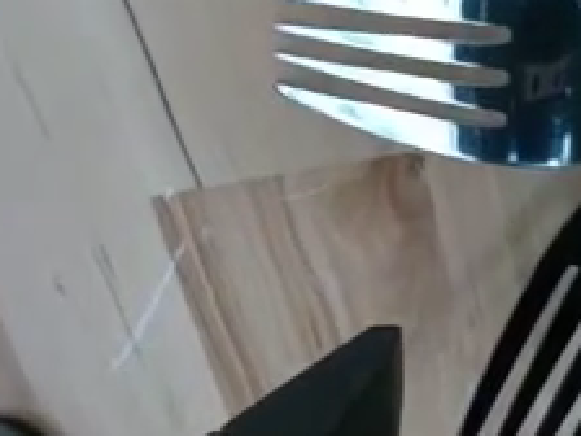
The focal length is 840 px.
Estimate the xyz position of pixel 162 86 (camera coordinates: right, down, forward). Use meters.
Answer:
(-0.018, -0.020, 0.134)

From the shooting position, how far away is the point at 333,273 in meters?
0.140

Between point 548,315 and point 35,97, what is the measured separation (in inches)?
3.35

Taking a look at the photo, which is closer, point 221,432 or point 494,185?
point 221,432

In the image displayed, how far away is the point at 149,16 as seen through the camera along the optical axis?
0.131 metres

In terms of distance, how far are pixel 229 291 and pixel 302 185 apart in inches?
0.90

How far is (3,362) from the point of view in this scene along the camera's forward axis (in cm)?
15.9

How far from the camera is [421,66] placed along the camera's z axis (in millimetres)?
116

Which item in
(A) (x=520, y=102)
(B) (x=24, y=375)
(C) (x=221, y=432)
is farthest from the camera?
(B) (x=24, y=375)

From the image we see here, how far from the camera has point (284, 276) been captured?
142 millimetres

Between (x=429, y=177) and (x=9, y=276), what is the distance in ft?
0.235

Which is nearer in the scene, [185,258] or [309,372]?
[309,372]

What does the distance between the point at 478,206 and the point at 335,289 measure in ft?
0.091

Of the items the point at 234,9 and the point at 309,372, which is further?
the point at 234,9

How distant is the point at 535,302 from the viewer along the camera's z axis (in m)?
0.125

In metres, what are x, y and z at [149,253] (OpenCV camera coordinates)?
(-0.022, 0.006, 0.145)

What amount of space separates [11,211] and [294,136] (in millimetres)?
48

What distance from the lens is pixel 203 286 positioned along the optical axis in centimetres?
14.6

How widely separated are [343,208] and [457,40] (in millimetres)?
36

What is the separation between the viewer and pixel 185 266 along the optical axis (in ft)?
0.476

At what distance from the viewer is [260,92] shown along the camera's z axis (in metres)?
0.131

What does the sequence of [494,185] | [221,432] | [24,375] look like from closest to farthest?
[221,432], [494,185], [24,375]

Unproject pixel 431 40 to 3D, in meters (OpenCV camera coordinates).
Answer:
(0.019, -0.024, 0.114)
